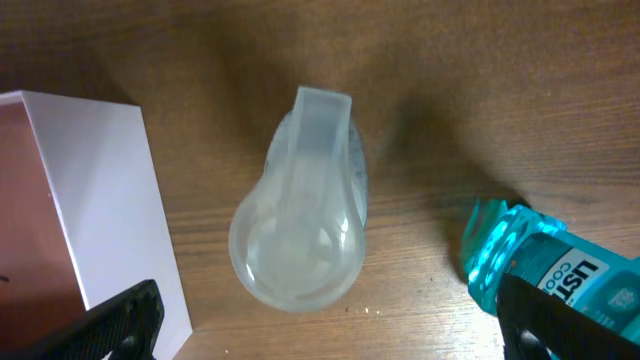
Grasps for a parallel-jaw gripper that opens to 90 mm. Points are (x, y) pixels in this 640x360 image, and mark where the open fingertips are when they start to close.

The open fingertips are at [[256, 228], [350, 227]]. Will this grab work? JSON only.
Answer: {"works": false, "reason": "too_narrow"}

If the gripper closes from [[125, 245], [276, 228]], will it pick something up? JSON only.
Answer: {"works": false, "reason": "finger_hits_object"}

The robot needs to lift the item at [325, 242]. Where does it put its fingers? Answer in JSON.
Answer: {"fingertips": [[218, 200], [383, 184]]}

